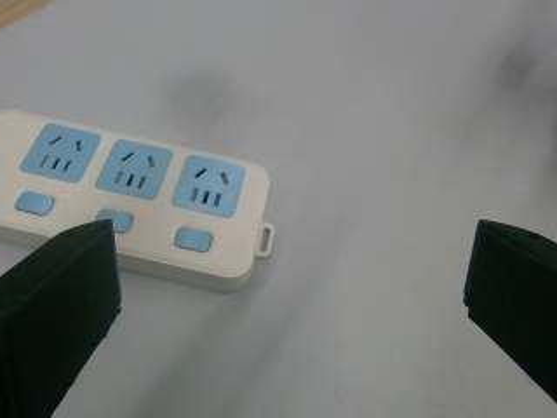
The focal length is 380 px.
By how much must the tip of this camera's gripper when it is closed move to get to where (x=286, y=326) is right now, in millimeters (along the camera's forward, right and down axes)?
(93, 1, 57)

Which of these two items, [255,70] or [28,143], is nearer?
[28,143]

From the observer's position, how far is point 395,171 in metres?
0.267

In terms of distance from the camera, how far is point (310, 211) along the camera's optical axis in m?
0.242

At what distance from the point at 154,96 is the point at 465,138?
0.233 meters

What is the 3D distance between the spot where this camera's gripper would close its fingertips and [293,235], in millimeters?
119

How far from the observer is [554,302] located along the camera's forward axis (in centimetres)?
7.4

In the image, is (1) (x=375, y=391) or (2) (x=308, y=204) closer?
(1) (x=375, y=391)

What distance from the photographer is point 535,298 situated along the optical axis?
77mm

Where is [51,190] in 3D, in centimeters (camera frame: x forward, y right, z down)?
(19.0, -11.9, -1.0)

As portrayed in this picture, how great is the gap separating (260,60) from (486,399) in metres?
0.269

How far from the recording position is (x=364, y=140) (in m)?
0.276

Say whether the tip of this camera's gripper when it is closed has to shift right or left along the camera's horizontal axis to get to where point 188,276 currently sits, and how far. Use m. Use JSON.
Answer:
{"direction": "left", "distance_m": 0.050}

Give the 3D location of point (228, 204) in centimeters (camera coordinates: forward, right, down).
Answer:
(20.2, -2.7, -0.2)

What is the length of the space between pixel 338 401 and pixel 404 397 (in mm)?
35

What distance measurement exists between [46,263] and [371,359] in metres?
0.181

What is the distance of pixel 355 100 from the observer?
0.294 meters

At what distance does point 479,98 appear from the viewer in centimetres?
31.5

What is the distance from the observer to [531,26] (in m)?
0.371

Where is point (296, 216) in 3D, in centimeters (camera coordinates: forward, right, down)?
(23.9, 1.1, 0.5)

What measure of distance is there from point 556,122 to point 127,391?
1.187 ft

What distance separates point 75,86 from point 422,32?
0.964ft

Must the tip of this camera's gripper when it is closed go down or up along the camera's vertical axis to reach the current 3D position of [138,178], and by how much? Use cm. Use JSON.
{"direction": "up", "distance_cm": 2.4}

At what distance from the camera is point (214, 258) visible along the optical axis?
0.617ft

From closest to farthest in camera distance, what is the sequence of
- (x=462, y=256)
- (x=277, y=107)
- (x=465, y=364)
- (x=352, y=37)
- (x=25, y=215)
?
(x=25, y=215)
(x=465, y=364)
(x=462, y=256)
(x=277, y=107)
(x=352, y=37)

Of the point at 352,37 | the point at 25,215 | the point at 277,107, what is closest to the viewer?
the point at 25,215

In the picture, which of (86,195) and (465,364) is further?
(465,364)
